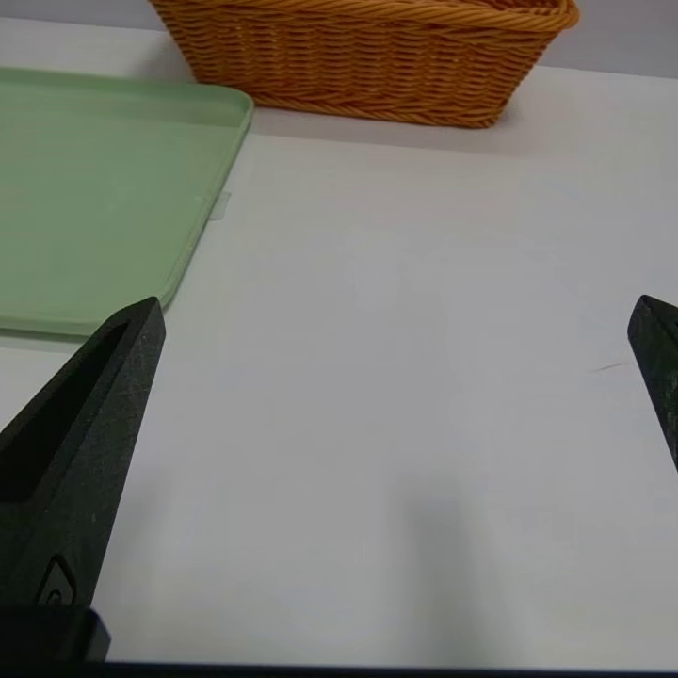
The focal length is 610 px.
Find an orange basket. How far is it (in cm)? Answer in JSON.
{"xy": [375, 65], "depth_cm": 41.1}
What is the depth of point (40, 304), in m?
0.275
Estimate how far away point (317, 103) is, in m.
0.448
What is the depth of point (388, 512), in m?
0.210
